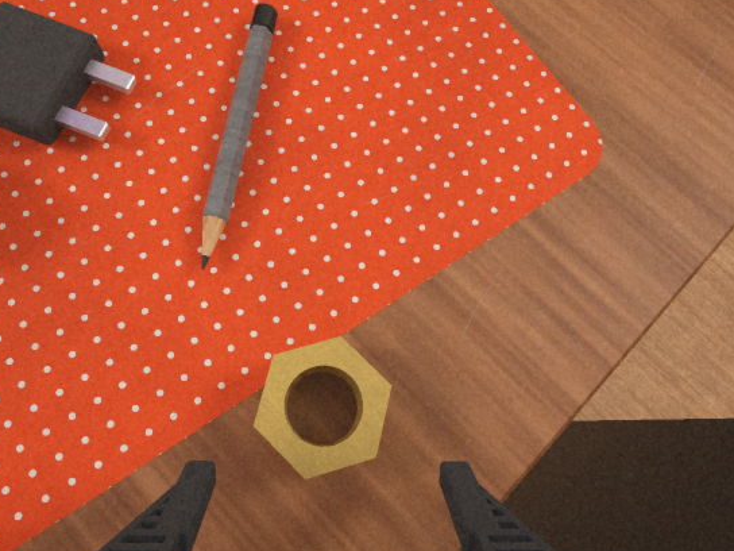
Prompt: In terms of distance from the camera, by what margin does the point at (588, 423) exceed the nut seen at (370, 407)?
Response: 0.611 m

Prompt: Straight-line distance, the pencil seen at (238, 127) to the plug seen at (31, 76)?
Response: 0.077 m

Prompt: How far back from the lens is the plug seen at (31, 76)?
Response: 0.188 m

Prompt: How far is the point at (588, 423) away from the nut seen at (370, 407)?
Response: 0.709 m

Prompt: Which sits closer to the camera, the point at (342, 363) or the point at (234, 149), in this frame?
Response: the point at (342, 363)

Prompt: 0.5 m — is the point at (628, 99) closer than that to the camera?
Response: yes

